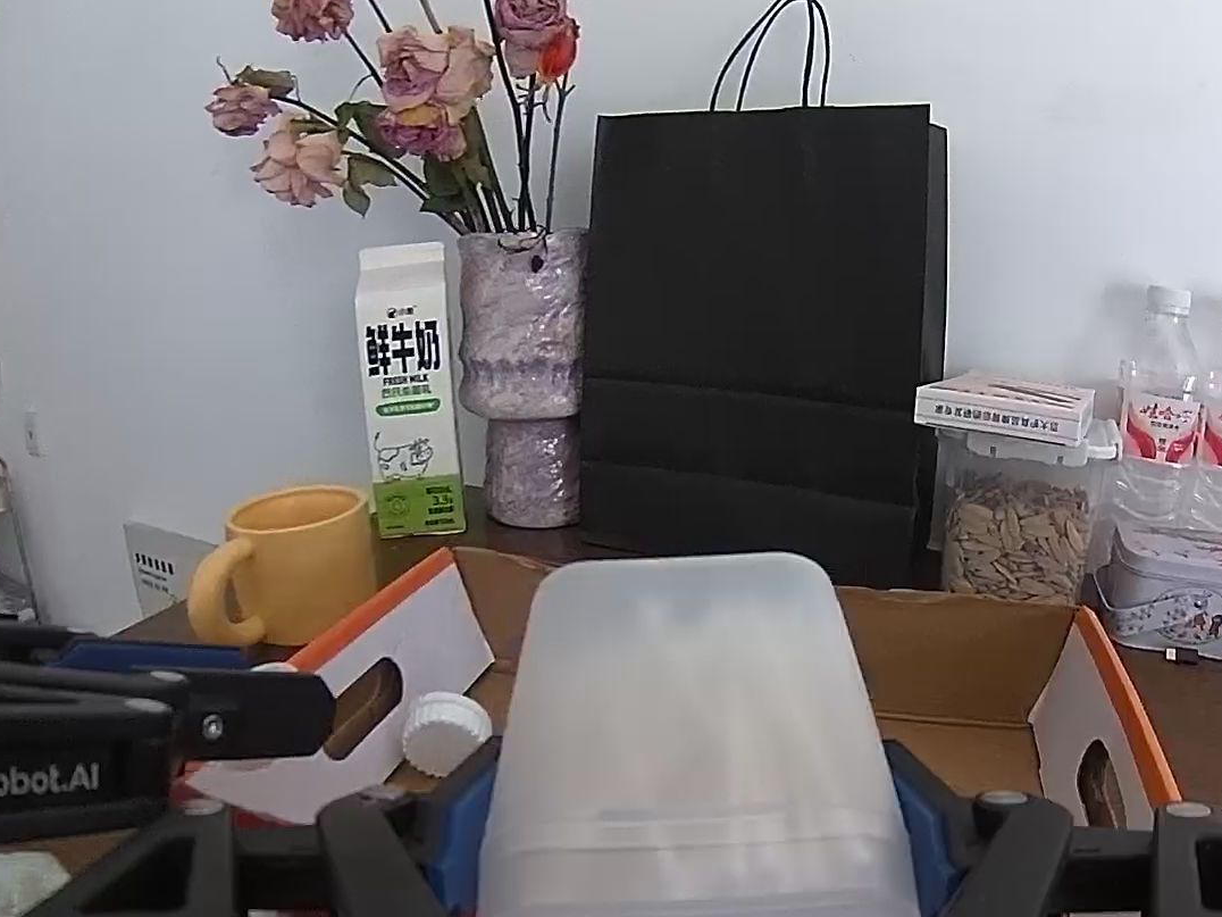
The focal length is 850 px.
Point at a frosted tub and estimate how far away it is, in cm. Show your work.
Location: (695, 736)
Endpoints: (494, 781), (893, 778)
Apparent span = sqrt((893 - 494)^2 + (781 - 778)^2) = 399 px
Real span ≈ 5.5 cm
Distance = focal length * real span / apparent span = 850 * 5.5 / 399 = 11.7 cm
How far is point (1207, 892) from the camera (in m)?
0.074
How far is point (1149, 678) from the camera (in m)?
0.452
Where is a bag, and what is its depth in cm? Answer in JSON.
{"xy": [763, 327], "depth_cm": 55.2}
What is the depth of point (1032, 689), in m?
0.393
